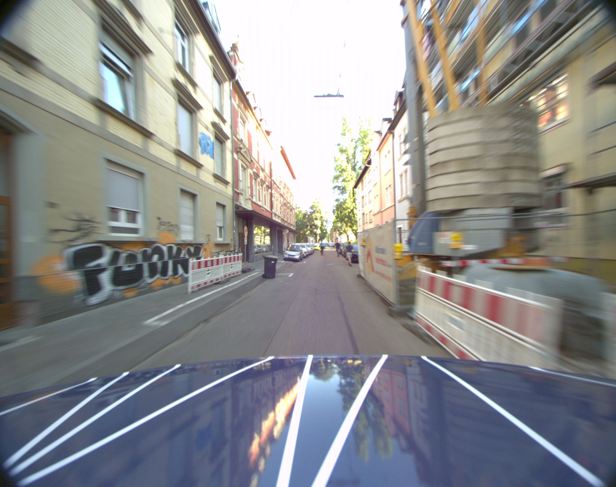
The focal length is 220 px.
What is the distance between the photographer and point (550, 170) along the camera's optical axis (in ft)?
19.9

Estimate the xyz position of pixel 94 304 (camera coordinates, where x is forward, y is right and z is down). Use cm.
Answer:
(528, -505, 143)

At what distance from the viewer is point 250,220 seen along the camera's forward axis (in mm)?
17147

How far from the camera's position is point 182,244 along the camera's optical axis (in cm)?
860

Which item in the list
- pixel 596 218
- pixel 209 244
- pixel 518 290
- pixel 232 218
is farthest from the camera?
pixel 232 218

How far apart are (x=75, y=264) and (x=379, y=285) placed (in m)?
7.20

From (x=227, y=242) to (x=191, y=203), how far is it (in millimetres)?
3522

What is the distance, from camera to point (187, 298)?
21.9 ft

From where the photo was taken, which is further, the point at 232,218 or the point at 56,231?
the point at 232,218

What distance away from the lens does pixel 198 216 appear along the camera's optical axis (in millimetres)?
9966

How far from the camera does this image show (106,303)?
557 centimetres

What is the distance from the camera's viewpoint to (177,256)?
27.7 feet

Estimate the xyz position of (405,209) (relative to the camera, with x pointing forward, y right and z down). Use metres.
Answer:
(17.22, 7.67, -2.69)

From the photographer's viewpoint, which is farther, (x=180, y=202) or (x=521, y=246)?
(x=180, y=202)

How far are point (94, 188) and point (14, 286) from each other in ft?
8.45

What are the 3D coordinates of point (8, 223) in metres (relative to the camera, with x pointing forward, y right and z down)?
(4.18, -5.57, -0.37)

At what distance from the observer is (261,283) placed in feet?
31.7

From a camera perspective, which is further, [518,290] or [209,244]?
[209,244]

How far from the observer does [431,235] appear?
615cm

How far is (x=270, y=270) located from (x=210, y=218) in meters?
4.09

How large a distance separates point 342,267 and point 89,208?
12.2 m

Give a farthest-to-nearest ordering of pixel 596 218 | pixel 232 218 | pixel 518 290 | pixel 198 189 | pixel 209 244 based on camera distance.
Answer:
pixel 232 218, pixel 209 244, pixel 198 189, pixel 596 218, pixel 518 290

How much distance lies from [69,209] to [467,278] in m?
8.63
